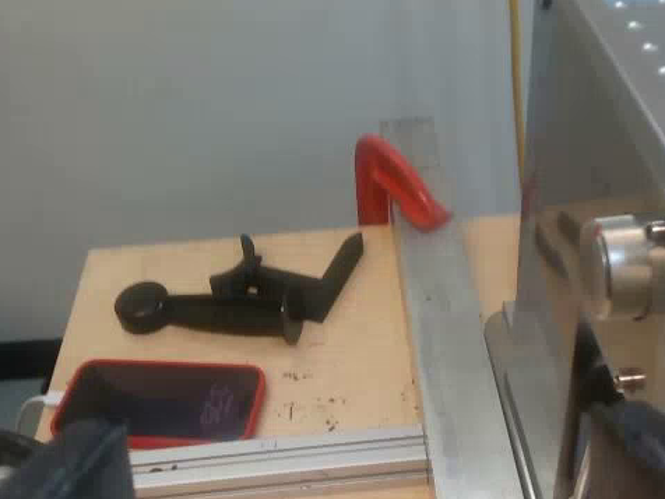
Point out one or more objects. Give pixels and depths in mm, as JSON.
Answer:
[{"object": "red clamp handle", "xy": [396, 185], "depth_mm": 703}, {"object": "round knob", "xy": [622, 269], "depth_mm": 276}, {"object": "black clamp", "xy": [238, 302], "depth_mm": 673}, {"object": "espresso machine", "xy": [658, 116], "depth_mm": 281}, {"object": "red-cased phone", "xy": [162, 400], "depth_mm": 614}, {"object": "plain grey wall", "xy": [154, 60], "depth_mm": 1025}]

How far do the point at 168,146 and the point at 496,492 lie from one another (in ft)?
2.43

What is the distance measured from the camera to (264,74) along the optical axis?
1032 millimetres

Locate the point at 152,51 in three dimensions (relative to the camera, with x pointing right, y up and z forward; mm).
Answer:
(-213, 235, 1018)

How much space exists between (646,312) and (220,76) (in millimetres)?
823

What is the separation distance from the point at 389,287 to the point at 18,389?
3.704ft

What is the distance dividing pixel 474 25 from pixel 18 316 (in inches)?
32.97

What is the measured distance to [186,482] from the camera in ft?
1.79

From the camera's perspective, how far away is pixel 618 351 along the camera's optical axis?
32.6 cm

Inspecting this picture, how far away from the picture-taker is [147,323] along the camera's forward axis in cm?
67.9

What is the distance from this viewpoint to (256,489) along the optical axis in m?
0.56

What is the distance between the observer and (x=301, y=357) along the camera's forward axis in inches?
25.64

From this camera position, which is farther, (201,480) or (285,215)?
(285,215)

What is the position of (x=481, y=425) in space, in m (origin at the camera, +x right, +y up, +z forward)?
(0.093, -0.110, 0.528)

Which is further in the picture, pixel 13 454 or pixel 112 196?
pixel 112 196

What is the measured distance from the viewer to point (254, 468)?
1.798 ft

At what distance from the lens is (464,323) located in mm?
597

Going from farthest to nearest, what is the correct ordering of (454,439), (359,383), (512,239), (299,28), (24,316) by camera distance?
1. (24,316)
2. (299,28)
3. (512,239)
4. (359,383)
5. (454,439)
